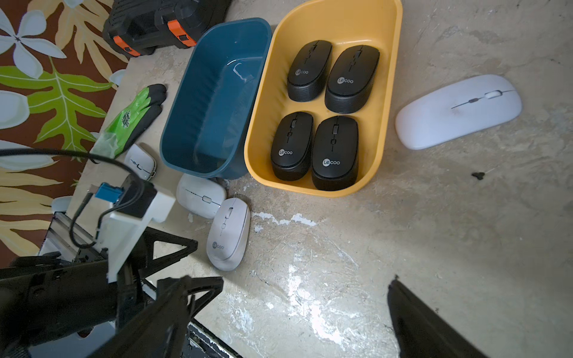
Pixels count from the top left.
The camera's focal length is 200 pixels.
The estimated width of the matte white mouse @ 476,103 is 2.2 inches.
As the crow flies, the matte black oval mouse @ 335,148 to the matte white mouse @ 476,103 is 5.8 inches.
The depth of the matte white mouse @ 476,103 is 8.2 inches.
